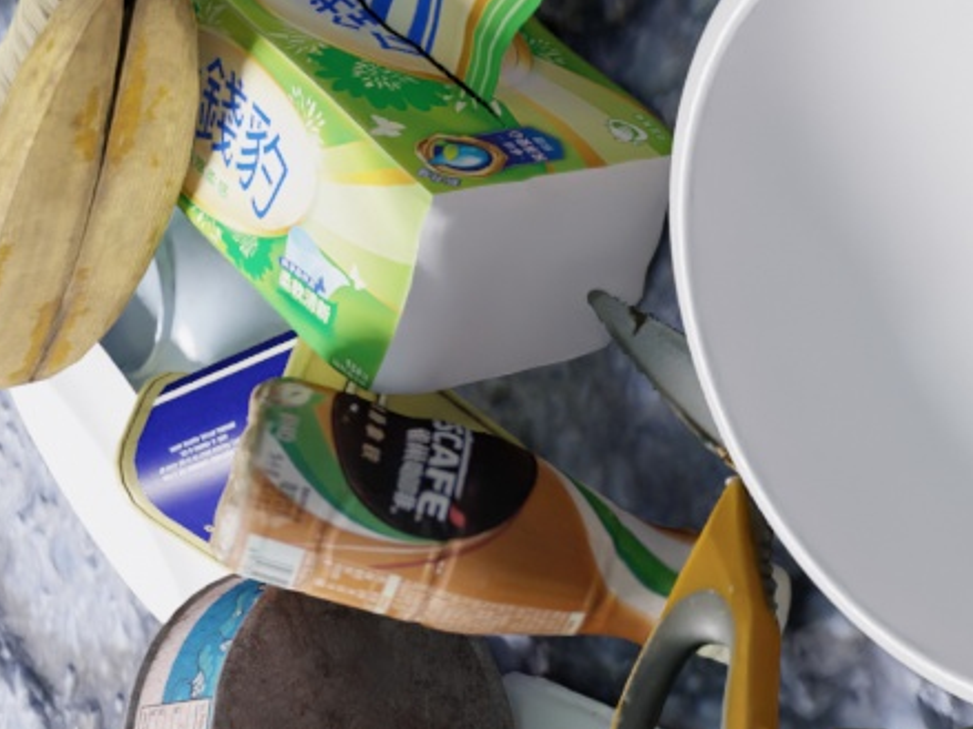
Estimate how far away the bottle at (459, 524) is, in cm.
59.3
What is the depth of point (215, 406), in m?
0.65
